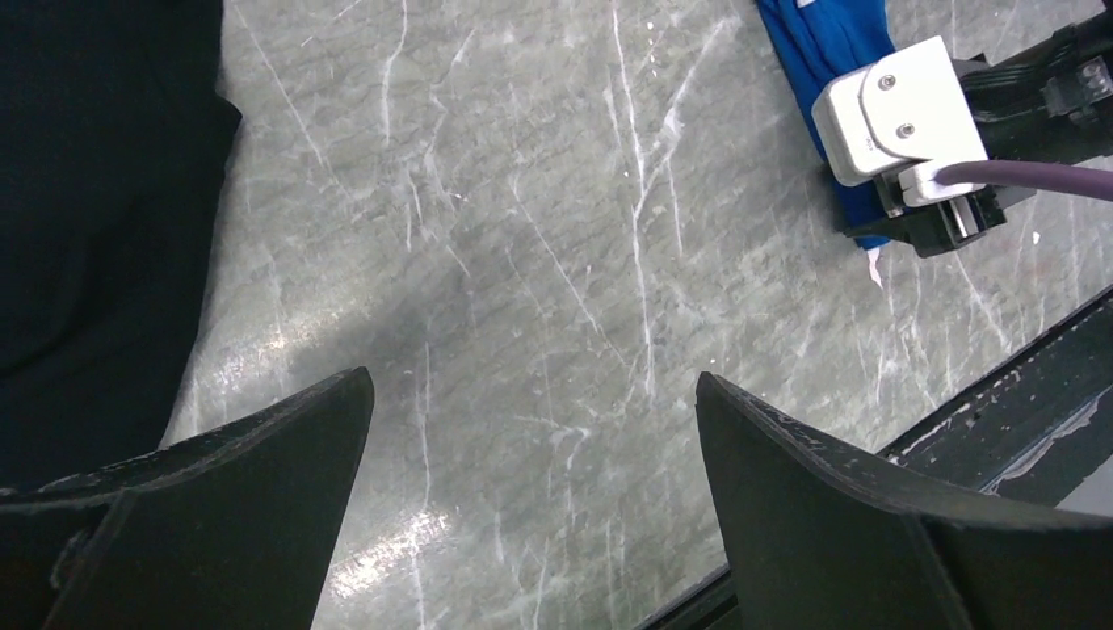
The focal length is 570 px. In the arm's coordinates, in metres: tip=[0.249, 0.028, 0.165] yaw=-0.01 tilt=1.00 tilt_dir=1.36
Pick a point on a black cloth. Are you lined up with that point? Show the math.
Black cloth: pixel (117, 121)
Where the gripper would land, going straight down: (452, 372)
Error right in the picture ≈ -0.147 m
Error up in the picture ≈ 0.103 m
Picture right, in the arm's axes = (cos(yaw), sin(yaw)) = (cos(-0.01), sin(-0.01)) = (1.000, -0.010)
Picture up, in the arm's axes = (-sin(yaw), cos(yaw)) = (0.010, 1.000)
Move = error right * picture right + error up * picture up = -0.147 * (1.000, -0.010) + 0.103 * (0.010, 1.000) = (-0.146, 0.104) m
Goal = tip + move = (0.249, 0.028) + (-0.146, 0.104) = (0.103, 0.132) m
Distance to move = sqrt((-0.146)^2 + 0.104^2) = 0.179 m
Lined up (within 0.02 m)? 0.179 >= 0.02, so no
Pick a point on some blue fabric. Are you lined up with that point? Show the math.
Blue fabric: pixel (828, 36)
Where the gripper would land, going straight down: (452, 372)
Error right in the picture ≈ 0.224 m
Error up in the picture ≈ 0.213 m
Picture right, in the arm's axes = (cos(yaw), sin(yaw)) = (cos(-0.01), sin(-0.01)) = (1.000, -0.010)
Picture up, in the arm's axes = (-sin(yaw), cos(yaw)) = (0.010, 1.000)
Move = error right * picture right + error up * picture up = 0.224 * (1.000, -0.010) + 0.213 * (0.010, 1.000) = (0.226, 0.211) m
Goal = tip + move = (0.249, 0.028) + (0.226, 0.211) = (0.475, 0.239) m
Distance to move = sqrt(0.226^2 + 0.211^2) = 0.309 m
Lined up (within 0.02 m)? 0.309 >= 0.02, so no
